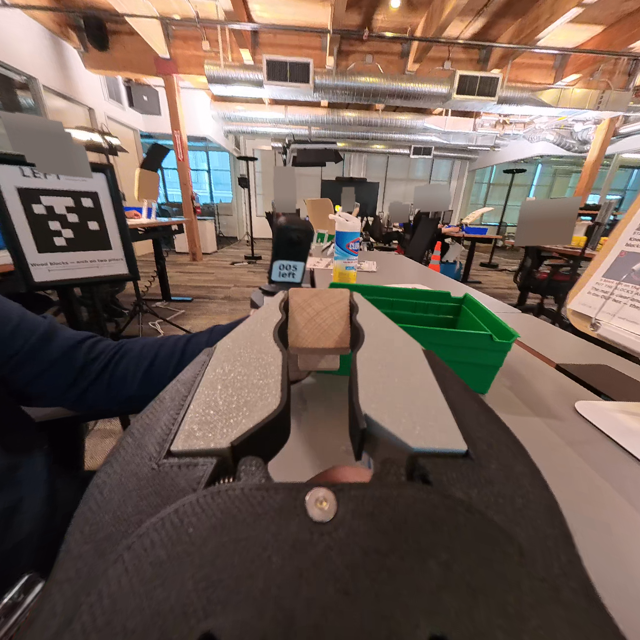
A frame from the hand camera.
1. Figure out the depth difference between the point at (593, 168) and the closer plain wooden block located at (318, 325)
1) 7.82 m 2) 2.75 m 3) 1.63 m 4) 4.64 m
4
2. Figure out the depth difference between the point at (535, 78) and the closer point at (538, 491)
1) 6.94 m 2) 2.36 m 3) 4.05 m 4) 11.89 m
3
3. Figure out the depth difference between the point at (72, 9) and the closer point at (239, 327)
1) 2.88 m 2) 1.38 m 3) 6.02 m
1
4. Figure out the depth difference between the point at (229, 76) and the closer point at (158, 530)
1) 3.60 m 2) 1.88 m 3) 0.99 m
1
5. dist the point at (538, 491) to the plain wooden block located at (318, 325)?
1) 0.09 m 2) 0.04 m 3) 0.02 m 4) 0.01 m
1
